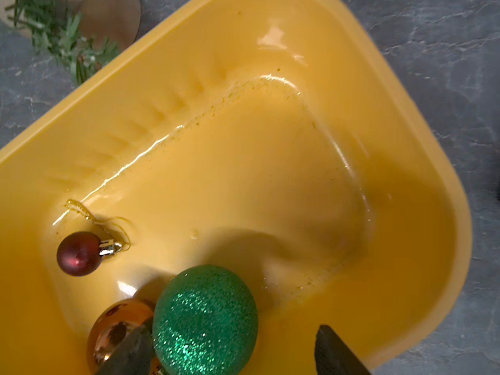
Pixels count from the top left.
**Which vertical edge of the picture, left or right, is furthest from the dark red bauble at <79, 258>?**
right

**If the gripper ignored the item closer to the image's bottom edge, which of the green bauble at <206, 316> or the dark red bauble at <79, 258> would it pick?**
the dark red bauble

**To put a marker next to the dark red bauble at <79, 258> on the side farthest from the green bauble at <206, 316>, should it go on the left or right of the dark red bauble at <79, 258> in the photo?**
left

